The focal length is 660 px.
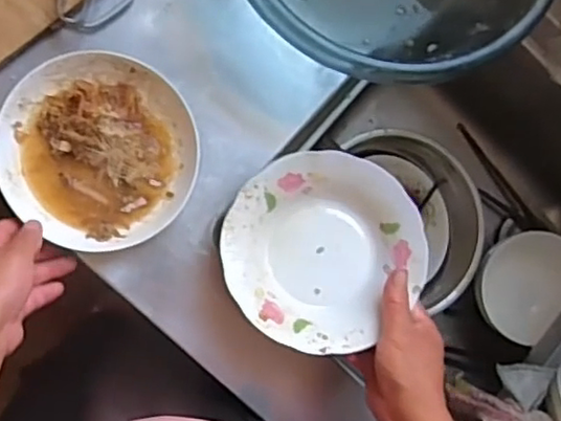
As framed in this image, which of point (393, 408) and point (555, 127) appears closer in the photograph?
point (393, 408)

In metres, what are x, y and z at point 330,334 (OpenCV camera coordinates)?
(0.042, 0.106, 0.572)

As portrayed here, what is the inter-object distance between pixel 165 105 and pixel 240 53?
9.2 cm

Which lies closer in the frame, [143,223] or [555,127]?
[143,223]

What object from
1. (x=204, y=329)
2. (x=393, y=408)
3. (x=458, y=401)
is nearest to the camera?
(x=393, y=408)

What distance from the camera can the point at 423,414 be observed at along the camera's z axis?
51.6 centimetres

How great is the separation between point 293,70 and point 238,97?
0.06 metres

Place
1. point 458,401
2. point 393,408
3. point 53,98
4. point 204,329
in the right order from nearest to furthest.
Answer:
point 393,408
point 53,98
point 204,329
point 458,401

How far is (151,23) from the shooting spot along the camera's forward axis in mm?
613

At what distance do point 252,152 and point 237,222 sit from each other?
87 mm

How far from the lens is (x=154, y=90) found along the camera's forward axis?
602 millimetres

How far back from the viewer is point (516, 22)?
1.851 feet

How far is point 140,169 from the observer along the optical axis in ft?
1.95

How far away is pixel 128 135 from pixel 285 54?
0.17 metres

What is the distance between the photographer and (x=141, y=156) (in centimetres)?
59.5

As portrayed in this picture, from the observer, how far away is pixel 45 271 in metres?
0.57

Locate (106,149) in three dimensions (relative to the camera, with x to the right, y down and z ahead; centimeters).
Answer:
(-15.4, -5.4, 57.9)

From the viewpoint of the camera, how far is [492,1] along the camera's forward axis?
0.65m

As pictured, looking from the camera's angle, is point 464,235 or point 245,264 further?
point 464,235

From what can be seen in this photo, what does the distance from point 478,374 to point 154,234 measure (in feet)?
1.71

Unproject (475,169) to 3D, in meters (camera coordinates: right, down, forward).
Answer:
(0.273, -0.058, 0.946)

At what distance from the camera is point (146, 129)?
599 mm

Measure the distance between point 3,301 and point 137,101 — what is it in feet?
0.72
